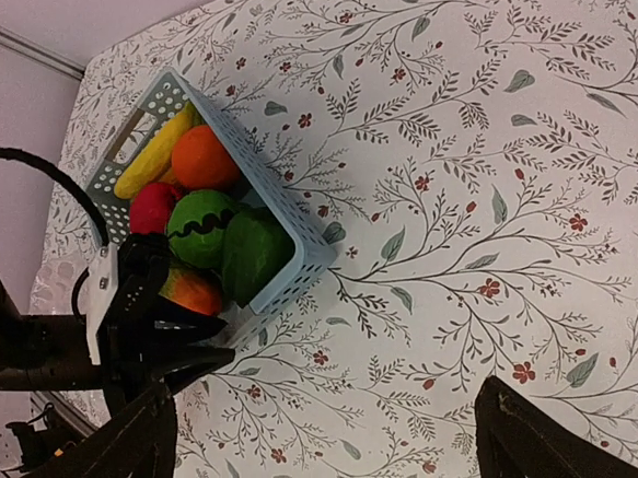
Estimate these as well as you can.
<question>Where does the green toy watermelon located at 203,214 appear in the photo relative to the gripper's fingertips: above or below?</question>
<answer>Above.</answer>
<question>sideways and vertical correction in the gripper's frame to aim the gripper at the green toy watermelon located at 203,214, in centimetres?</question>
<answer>Left 10.6 centimetres, down 5.3 centimetres.</answer>
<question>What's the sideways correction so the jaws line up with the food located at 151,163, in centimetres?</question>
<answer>Left 18.7 centimetres.</answer>
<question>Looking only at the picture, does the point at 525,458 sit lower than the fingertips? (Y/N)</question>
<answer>Y.</answer>
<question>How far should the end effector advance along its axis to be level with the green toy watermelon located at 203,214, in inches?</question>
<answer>9.2 inches.</answer>
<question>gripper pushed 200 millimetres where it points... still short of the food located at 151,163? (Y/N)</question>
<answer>Y.</answer>
